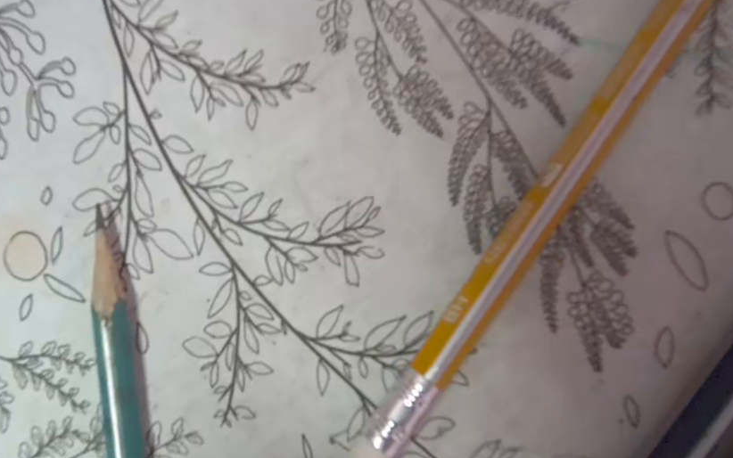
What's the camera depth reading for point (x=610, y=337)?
11.8 centimeters
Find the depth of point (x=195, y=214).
11.3 centimeters
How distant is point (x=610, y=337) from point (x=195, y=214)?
7.9 centimeters
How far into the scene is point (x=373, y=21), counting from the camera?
12.1 centimeters
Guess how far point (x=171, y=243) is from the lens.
11.2 centimeters
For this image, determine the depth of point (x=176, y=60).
11.6 centimeters
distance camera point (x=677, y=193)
12.2 centimeters
